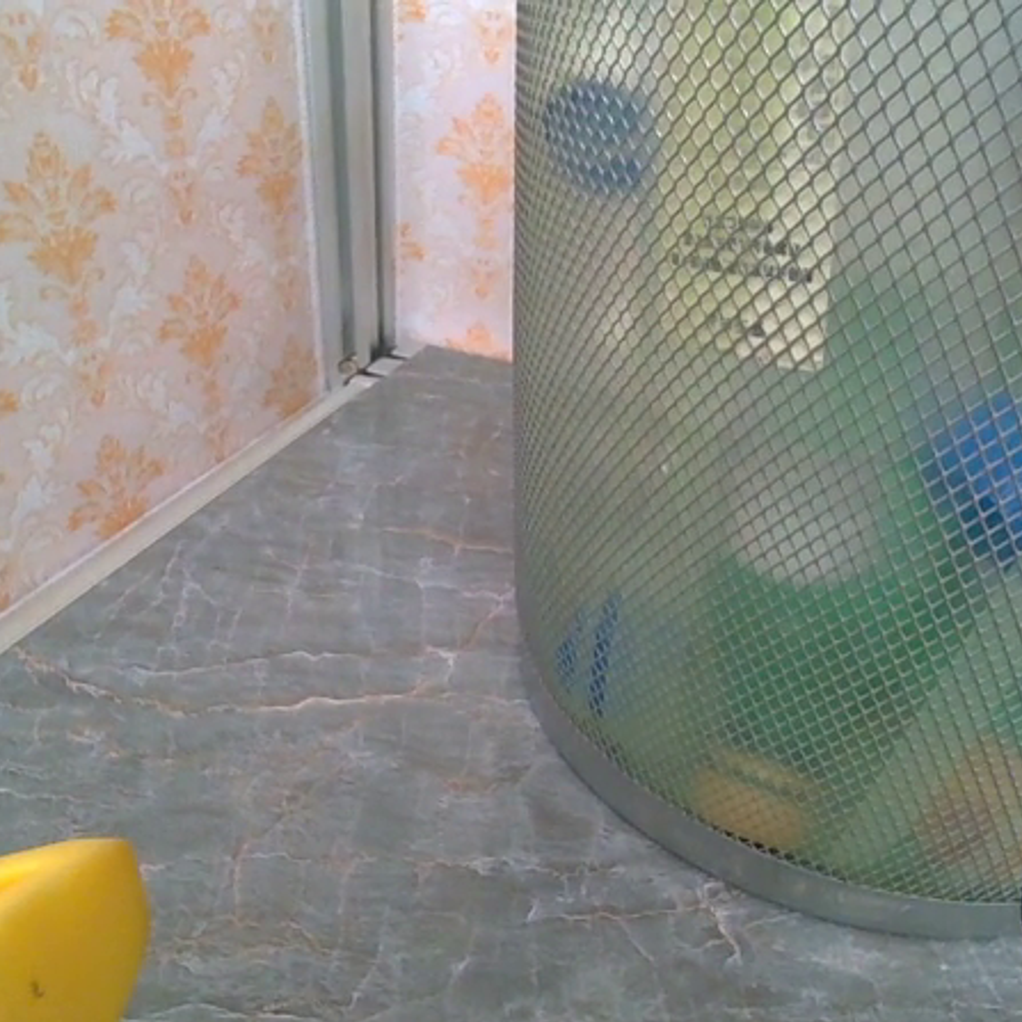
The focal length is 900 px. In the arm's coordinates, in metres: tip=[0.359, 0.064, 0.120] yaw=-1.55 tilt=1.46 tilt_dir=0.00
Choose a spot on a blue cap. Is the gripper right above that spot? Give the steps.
Blue cap: pixel (1000, 469)
Where the gripper would land: below the image
Error right in the image ≈ 0.063 m
Error up in the image ≈ 0.063 m
Image right, in the arm's axes = (cos(yaw), sin(yaw)) = (cos(-1.55), sin(-1.55)) = (0.021, -1.000)
Image up, in the arm's axes = (-sin(yaw), cos(yaw)) = (1.000, 0.021)
Move = error right · image right + error up · image up = 0.063 · (0.021, -1.000) + 0.063 · (1.000, 0.021) = (0.064, -0.062) m
Target = tip + move = (0.359, 0.064) + (0.064, -0.062) = (0.423, 0.002) m
Length of the move = √(0.064² + (-0.062)²) = 0.089 m
Lined up (within 0.02 m)? 0.089 ≥ 0.02, so no
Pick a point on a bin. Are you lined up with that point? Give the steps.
Bin: pixel (762, 275)
Where the gripper would land: below the image
Error right in the image ≈ 0.024 m
Error up in the image ≈ 0.077 m
Image right, in the arm's axes = (cos(yaw), sin(yaw)) = (cos(-1.55), sin(-1.55)) = (0.021, -1.000)
Image up, in the arm's axes = (-sin(yaw), cos(yaw)) = (1.000, 0.021)
Move = error right · image right + error up · image up = 0.024 · (0.021, -1.000) + 0.077 · (1.000, 0.021) = (0.078, -0.022) m
Target = tip + move = (0.359, 0.064) + (0.078, -0.022) = (0.437, 0.042) m
Length of the move = √(0.078² + (-0.022)²) = 0.081 m
Lined up (within 0.02 m)? 0.081 ≥ 0.02, so no
